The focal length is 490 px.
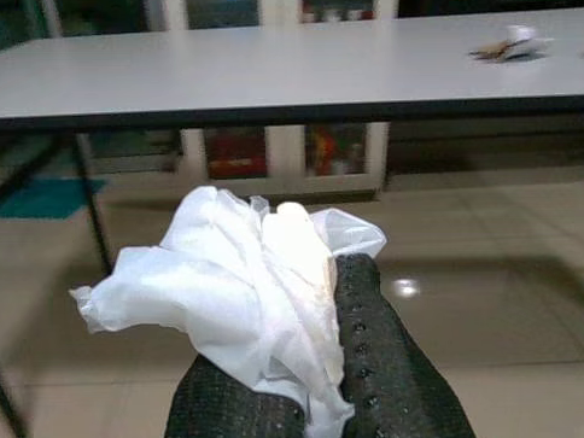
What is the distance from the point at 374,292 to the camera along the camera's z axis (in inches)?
2.97

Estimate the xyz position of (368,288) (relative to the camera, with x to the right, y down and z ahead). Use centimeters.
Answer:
(1.2, 1.1, 7.6)

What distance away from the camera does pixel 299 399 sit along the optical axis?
62 millimetres

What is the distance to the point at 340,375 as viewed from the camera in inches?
2.46

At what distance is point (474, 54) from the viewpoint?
31.33 inches

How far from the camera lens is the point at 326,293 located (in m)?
0.07

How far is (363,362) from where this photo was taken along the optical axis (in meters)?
0.06

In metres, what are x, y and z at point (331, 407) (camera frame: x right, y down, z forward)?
(0.005, 0.024, 0.061)

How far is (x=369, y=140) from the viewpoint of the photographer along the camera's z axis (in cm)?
164.4

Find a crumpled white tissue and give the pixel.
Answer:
(231,286)

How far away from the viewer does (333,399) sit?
0.06 m
